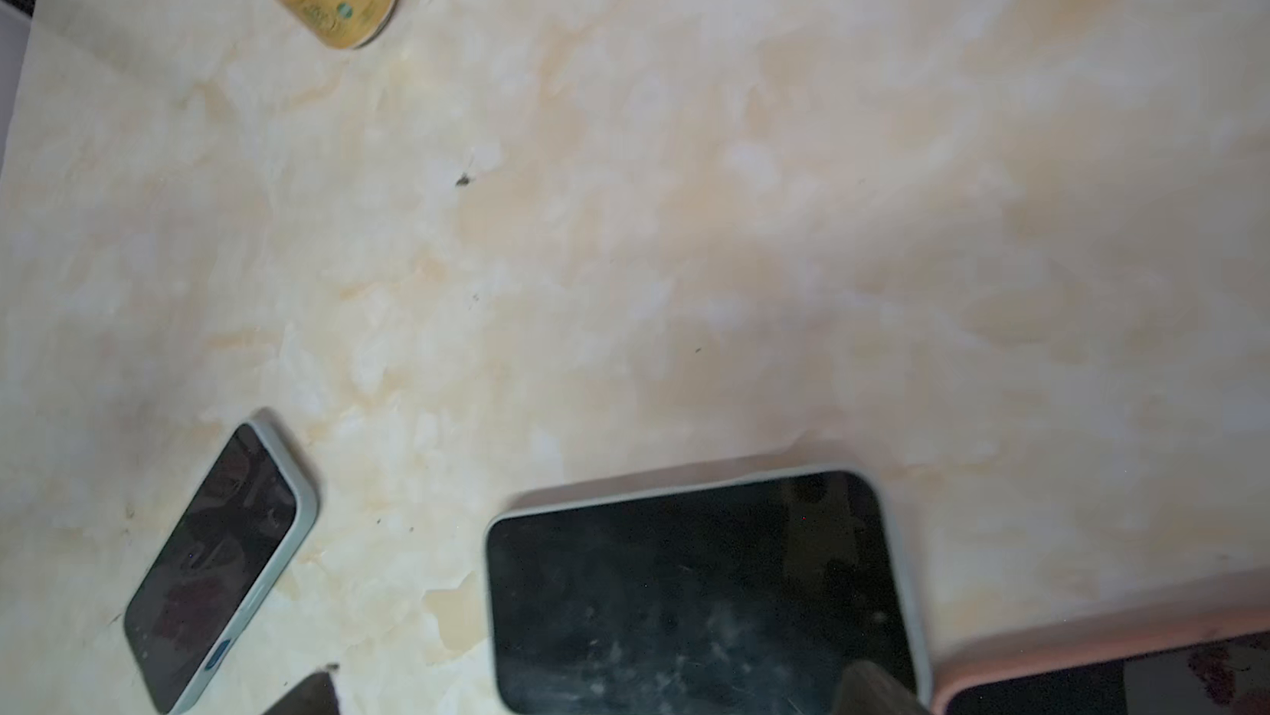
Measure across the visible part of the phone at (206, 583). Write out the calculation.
True size ~ 15.2 cm
Opposite edges: (145, 682), (289, 451)
Size in pixels = sqrt((289 - 145)**2 + (682 - 451)**2) = 272 px
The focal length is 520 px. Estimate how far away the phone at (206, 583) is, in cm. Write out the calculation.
Depth = focal length * true size / size in pixels = 520 * 15.2 / 272 = 29.1 cm
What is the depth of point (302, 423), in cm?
28.0
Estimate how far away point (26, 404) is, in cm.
40.2
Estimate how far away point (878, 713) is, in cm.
8.3
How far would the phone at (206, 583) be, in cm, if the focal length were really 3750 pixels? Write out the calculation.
Depth = focal length * true size / size in pixels = 3750 * 15.2 / 272 = 209.6 cm
